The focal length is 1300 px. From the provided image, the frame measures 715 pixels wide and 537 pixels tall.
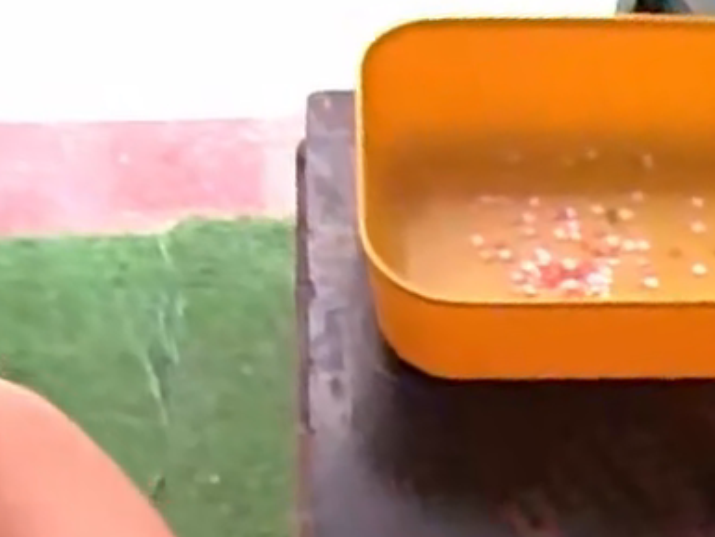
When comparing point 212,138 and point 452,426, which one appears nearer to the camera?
point 452,426

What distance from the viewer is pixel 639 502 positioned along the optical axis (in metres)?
0.426

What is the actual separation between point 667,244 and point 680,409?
7.4 centimetres

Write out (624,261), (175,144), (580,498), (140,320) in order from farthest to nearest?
(175,144) > (140,320) > (624,261) > (580,498)

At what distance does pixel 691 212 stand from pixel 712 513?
130mm

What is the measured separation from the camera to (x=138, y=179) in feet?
5.725

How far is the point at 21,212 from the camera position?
181.1 cm

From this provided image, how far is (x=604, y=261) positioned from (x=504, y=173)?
70 mm

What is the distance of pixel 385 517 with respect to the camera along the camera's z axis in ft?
1.379

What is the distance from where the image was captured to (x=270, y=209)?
167.4 centimetres

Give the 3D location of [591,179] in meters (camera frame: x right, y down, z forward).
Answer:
(0.097, -0.037, 0.537)

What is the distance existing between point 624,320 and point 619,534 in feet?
0.224

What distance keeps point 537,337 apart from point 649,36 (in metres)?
0.144

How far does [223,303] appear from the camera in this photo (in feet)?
4.951

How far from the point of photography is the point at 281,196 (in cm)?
167.0

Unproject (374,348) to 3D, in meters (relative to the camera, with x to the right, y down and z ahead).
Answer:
(0.006, 0.028, 0.463)

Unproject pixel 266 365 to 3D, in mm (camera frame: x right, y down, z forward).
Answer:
(-100, 106, 1451)

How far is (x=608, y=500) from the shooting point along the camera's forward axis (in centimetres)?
42.6

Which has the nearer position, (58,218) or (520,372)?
(520,372)

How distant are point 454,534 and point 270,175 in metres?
1.280

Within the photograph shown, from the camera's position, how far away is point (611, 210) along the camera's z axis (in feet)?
1.640

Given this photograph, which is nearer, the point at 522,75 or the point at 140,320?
the point at 522,75

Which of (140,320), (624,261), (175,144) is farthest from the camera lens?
(175,144)
